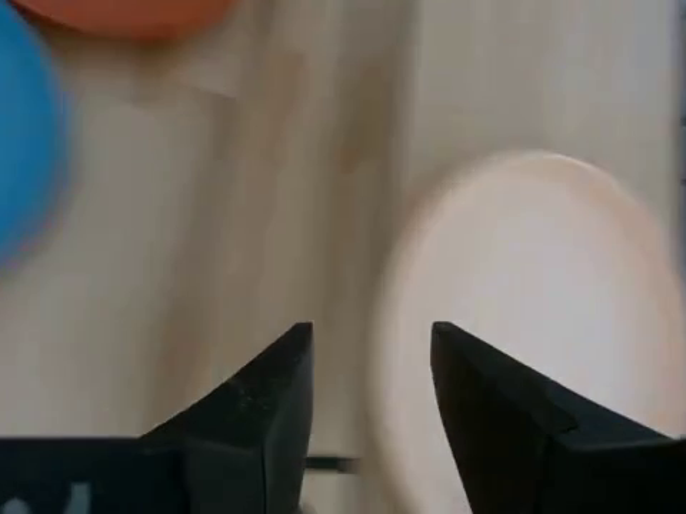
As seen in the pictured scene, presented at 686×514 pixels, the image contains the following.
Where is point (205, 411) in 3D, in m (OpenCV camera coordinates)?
(-0.019, 0.021, 0.063)

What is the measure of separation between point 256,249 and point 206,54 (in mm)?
140

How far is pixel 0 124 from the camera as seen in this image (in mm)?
262

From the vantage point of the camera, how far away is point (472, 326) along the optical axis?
0.669 feet

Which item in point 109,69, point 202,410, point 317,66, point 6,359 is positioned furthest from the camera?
point 317,66

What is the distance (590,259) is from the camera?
232 millimetres

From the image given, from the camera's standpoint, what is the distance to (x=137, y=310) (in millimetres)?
283

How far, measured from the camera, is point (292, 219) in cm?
33.1

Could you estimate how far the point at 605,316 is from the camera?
0.233 meters

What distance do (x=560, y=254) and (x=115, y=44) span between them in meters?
0.297

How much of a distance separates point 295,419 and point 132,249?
24.5cm

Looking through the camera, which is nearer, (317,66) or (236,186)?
(236,186)

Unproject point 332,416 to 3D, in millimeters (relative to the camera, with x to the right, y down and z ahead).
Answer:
(-8, 113, 326)

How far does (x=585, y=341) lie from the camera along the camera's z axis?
0.228 meters

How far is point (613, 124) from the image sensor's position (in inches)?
9.92

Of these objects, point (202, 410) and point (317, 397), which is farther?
point (317, 397)

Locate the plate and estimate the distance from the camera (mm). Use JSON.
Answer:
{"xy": [552, 329], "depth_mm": 221}

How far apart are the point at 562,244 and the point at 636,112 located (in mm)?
102
